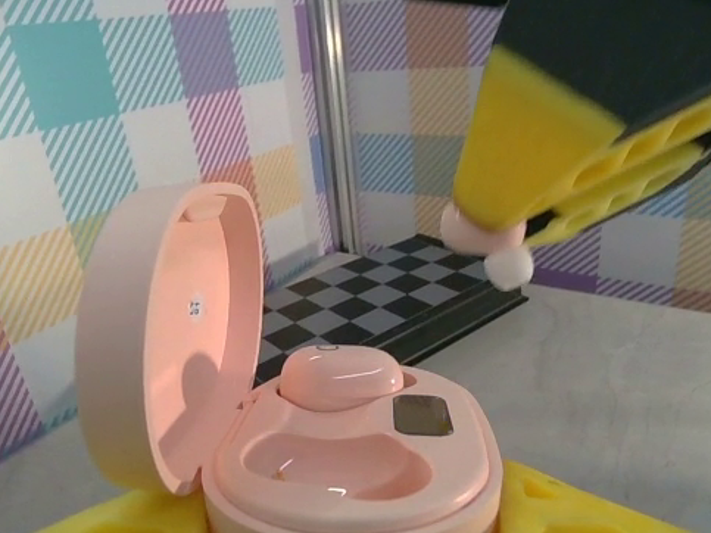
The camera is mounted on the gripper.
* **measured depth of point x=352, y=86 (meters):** 0.848
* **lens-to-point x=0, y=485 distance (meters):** 0.464
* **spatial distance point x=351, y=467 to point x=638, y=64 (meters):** 0.101
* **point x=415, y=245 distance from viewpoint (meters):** 0.761
